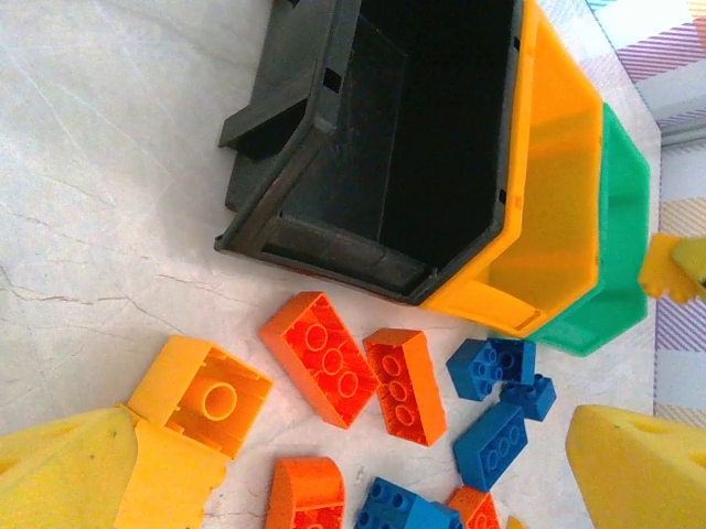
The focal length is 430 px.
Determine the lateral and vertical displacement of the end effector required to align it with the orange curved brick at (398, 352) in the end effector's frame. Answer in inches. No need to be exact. You'd move 1 inch right and 3 inches down.
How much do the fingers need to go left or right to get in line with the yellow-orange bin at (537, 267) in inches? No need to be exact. 5 inches right or so.
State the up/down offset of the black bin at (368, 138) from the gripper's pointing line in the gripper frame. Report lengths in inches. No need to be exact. 1 inch up in the tool frame.
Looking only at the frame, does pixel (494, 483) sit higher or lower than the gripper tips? In the frame, pixel (494, 483) appears lower than the gripper tips.
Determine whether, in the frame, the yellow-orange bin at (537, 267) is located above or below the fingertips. The yellow-orange bin at (537, 267) appears above the fingertips in the frame.
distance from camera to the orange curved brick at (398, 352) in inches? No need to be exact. Looks like 10 inches.
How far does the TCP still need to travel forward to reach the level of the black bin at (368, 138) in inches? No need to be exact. That'd be 8 inches.
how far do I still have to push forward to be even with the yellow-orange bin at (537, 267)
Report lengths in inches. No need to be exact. 8 inches ahead.
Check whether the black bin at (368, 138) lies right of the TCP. yes
